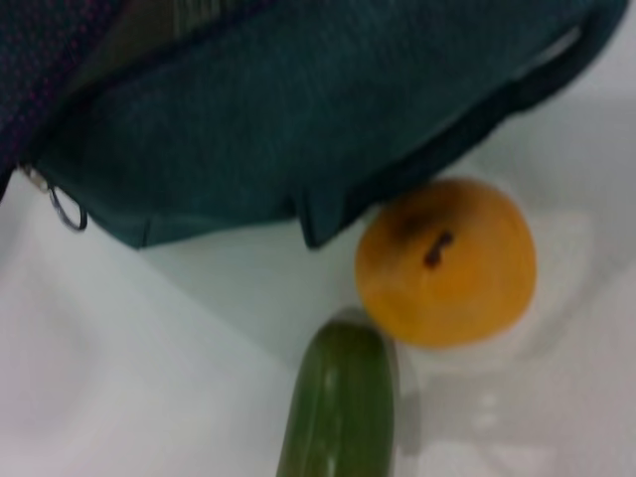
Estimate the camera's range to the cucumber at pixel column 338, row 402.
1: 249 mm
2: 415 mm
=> 1: 249 mm
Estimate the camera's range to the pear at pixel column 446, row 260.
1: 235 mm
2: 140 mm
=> 1: 235 mm
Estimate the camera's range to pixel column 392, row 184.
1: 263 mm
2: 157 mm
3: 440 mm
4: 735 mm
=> 1: 263 mm
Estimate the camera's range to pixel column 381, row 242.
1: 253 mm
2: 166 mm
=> 1: 253 mm
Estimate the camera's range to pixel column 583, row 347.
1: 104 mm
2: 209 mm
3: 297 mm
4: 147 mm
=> 3: 297 mm
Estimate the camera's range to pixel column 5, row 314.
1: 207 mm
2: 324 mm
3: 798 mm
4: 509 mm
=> 2: 324 mm
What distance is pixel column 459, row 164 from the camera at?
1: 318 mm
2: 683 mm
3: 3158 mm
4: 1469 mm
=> 1: 318 mm
